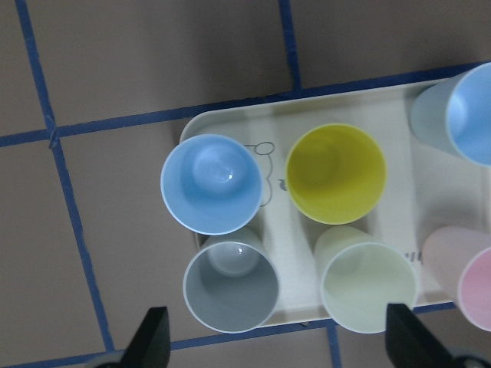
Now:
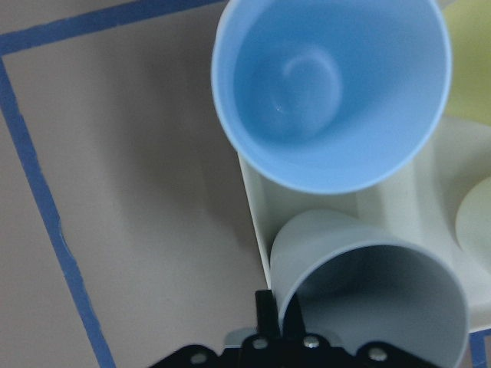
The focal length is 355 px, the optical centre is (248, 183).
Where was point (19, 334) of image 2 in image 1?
[59, 296]
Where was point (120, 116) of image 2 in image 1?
[131, 174]
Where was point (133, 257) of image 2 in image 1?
[132, 256]
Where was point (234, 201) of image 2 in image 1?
hidden
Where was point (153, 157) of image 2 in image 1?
[148, 198]
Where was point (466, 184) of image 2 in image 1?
[335, 228]
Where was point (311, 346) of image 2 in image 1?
on the gripper
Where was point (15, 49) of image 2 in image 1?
[76, 133]
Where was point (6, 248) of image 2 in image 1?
[58, 244]
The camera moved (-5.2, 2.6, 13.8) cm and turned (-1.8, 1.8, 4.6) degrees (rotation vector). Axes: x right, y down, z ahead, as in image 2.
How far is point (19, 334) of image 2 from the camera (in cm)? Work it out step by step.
Same point in image 1: (59, 296)
Lens distortion: small
Corrected for the turn = (59, 296) rotated by (1.8, -1.8, -4.6) degrees = (56, 301)
Disparity in x = 56 - 19 = 37 px
Pixels from centre = 56 - 248 = -192 px
Depth = (focal length × move right - pixels from centre × move ahead) / disparity = (355 × (-5.2) - (-192) × 13.8) / 37 = (-1846 - (-2649.6)) / 37 = 803.6 / 37 = 21.7 cm
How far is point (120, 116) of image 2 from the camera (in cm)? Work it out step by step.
Same point in image 1: (131, 174)
Lens distortion: small
Corrected for the turn = (131, 174) rotated by (1.8, -1.8, -4.6) degrees = (118, 173)
Disparity in y = 173 - 116 = 57 px
Pixels from centre = 173 - 183 = -10 px
Depth = (focal length × move down - pixels from centre × move ahead) / disparity = (355 × 2.6 - (-10) × 13.8) / 57 = (923 - (-138)) / 57 = 1061 / 57 = 18.6 cm
